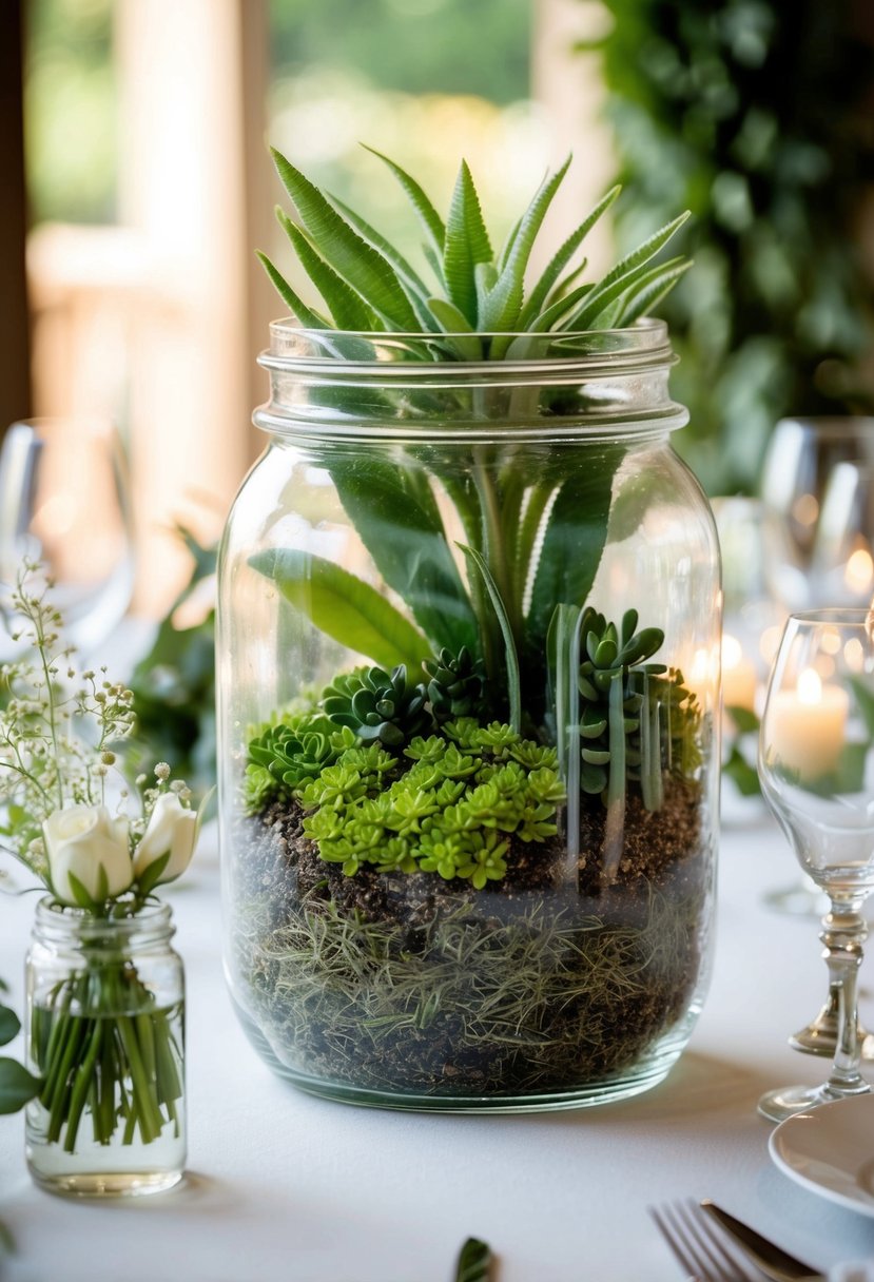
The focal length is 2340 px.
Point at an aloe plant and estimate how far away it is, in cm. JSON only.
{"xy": [492, 494], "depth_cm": 83.7}
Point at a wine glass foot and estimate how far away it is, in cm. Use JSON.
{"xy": [801, 1100], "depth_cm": 83.1}
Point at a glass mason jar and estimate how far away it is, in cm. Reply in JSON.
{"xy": [467, 724], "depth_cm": 81.2}
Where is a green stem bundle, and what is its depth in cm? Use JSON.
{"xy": [108, 1056], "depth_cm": 75.1}
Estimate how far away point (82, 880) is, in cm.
75.0
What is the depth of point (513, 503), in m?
0.841
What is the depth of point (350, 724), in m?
0.824
